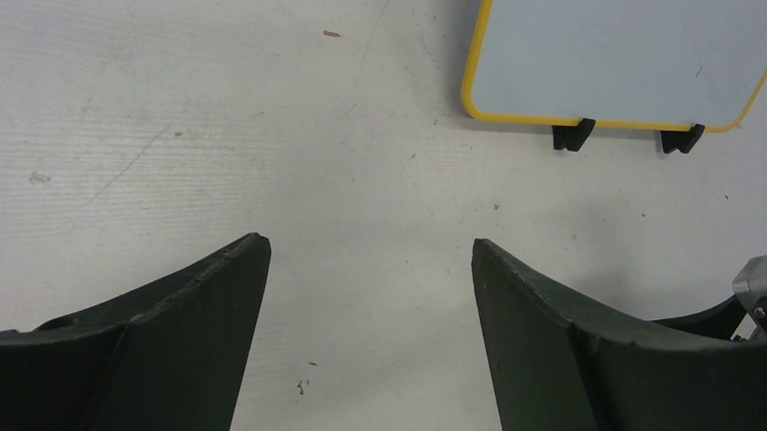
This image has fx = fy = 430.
(1) what sideways move puts the gripper in line with the whiteboard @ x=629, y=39? Roughly is fine. Answer in a sentence.
Solution: The left/right gap between the gripper fingers and the whiteboard measures 20 centimetres to the right.
(2) Measured only along the gripper's pointing direction, how far away from the fingertips is the whiteboard? Roughly is fine. Answer in a sentence.
Solution: Ignoring sideways offset, the whiteboard is ahead of the fingertips along the tool axis by 23 centimetres.
